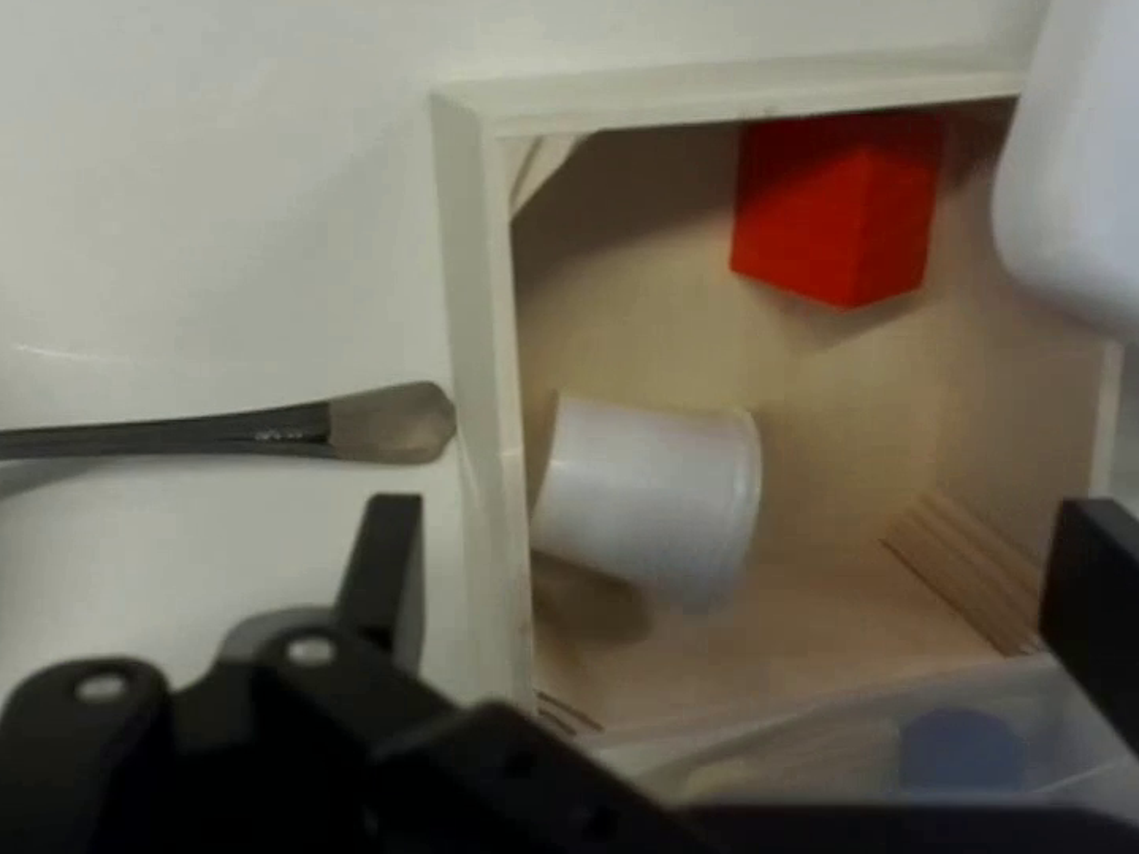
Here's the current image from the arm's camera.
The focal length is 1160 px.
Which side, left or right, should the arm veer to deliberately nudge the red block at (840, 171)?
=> right
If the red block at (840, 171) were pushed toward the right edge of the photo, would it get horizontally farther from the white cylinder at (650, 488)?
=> yes
